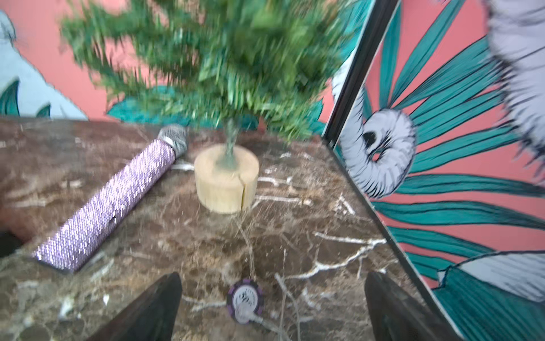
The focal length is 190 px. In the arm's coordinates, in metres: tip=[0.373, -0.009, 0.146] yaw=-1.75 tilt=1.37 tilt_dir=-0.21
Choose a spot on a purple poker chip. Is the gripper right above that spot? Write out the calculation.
Purple poker chip: pixel (244, 298)
Spot straight below the gripper: below the picture
Error right in the picture ~ -0.008 m
Error up in the picture ~ 0.042 m
Picture right, in the arm's axes = (cos(yaw), sin(yaw)) = (cos(-1.75), sin(-1.75)) = (-0.178, -0.984)
Picture up, in the arm's axes = (-sin(yaw), cos(yaw)) = (0.984, -0.178)
Move = error right * picture right + error up * picture up = -0.008 * (-0.178, -0.984) + 0.042 * (0.984, -0.178) = (0.043, 0.000) m
Target = tip + move = (0.373, -0.009) + (0.043, 0.000) = (0.416, -0.009) m
Distance to move = sqrt(0.043**2 + 0.000**2) = 0.043 m
Lined up (within 0.02 m)? 0.043 >= 0.02, so no
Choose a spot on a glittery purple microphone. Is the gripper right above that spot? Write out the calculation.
Glittery purple microphone: pixel (109, 200)
Spot straight below the gripper: below the picture
Error right in the picture ~ -0.180 m
Error up in the picture ~ 0.115 m
Picture right, in the arm's axes = (cos(yaw), sin(yaw)) = (cos(-1.75), sin(-1.75)) = (-0.178, -0.984)
Picture up, in the arm's axes = (-sin(yaw), cos(yaw)) = (0.984, -0.178)
Move = error right * picture right + error up * picture up = -0.180 * (-0.178, -0.984) + 0.115 * (0.984, -0.178) = (0.145, 0.157) m
Target = tip + move = (0.373, -0.009) + (0.145, 0.157) = (0.518, 0.148) m
Distance to move = sqrt(0.145**2 + 0.157**2) = 0.214 m
Lined up (within 0.02 m)? 0.214 >= 0.02, so no
